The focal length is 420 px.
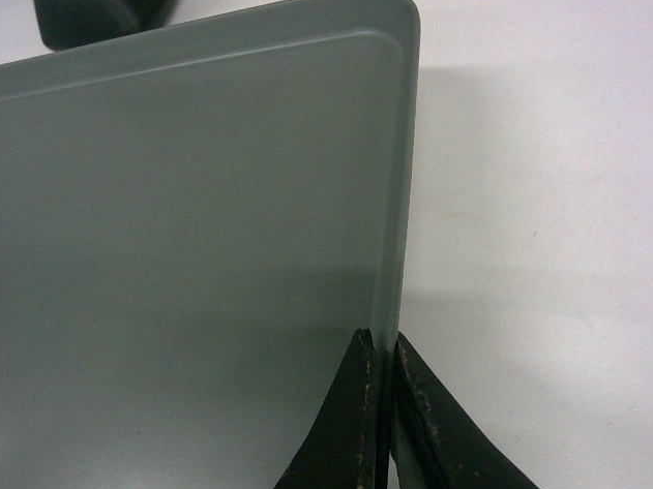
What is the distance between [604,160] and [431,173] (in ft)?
0.234

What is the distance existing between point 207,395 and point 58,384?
0.184 feet

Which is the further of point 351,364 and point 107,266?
point 107,266

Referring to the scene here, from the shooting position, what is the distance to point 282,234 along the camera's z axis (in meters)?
0.128

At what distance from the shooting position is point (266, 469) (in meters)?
0.105

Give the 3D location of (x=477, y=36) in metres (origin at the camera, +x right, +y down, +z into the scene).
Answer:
(0.084, -0.116, 0.231)

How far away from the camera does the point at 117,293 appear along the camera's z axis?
14.1 centimetres

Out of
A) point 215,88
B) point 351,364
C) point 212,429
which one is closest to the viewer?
point 351,364

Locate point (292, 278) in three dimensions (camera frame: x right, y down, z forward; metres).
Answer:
(-0.010, 0.010, 0.120)

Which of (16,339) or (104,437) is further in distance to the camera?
(16,339)

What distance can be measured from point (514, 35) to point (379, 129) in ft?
0.435

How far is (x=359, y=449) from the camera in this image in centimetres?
6.4

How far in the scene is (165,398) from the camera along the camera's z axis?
0.377ft

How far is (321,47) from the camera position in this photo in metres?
0.173

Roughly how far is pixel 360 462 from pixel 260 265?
0.073 meters

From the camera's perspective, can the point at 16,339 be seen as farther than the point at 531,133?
No

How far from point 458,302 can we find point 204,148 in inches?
4.43

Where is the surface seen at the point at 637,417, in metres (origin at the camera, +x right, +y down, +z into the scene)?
(0.095, 0.053, 0.124)

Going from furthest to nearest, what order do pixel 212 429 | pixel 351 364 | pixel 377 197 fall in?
pixel 377 197 → pixel 212 429 → pixel 351 364

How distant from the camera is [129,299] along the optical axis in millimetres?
138

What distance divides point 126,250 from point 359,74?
4.28 inches

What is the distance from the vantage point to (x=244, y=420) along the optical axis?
0.107 metres

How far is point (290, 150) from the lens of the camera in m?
0.143
